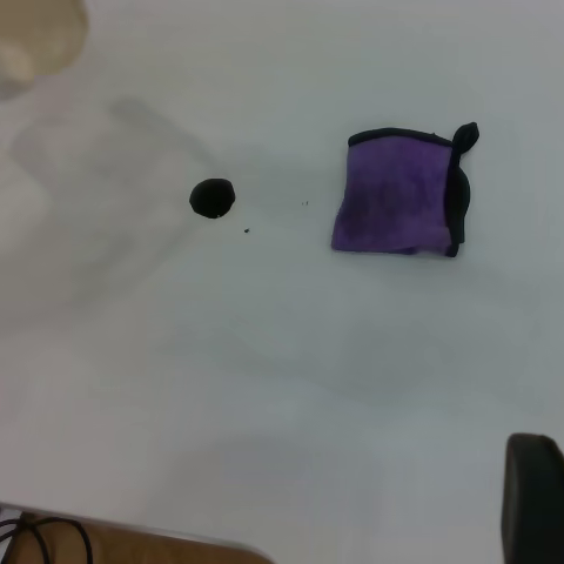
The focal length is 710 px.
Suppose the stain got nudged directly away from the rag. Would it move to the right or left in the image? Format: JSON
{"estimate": "left"}
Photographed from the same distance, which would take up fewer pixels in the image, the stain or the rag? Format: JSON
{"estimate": "the stain"}
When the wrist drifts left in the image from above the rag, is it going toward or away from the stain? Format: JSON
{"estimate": "toward"}
